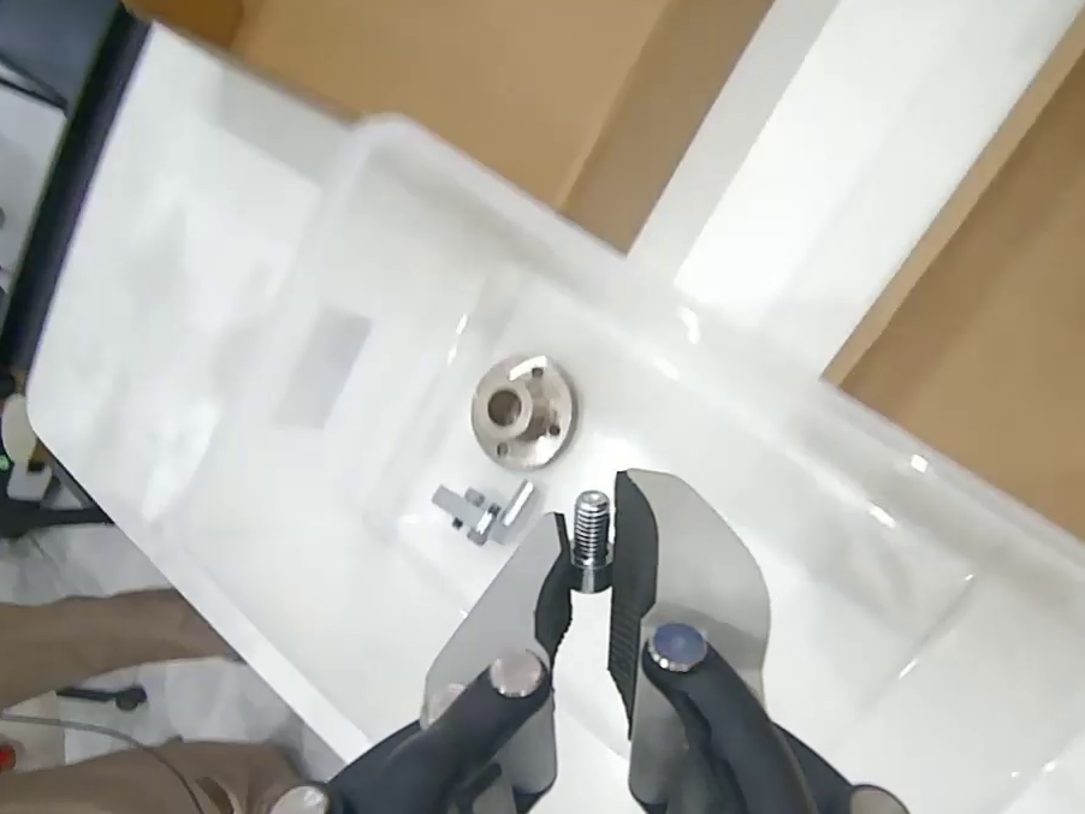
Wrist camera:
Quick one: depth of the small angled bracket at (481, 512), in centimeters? About 28.6 centimeters
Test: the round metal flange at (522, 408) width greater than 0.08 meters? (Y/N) N
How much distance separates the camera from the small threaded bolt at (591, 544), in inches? About 4.6 inches
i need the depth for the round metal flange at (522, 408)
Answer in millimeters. About 269 millimeters
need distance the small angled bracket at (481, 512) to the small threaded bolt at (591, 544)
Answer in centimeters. About 18.1 centimeters
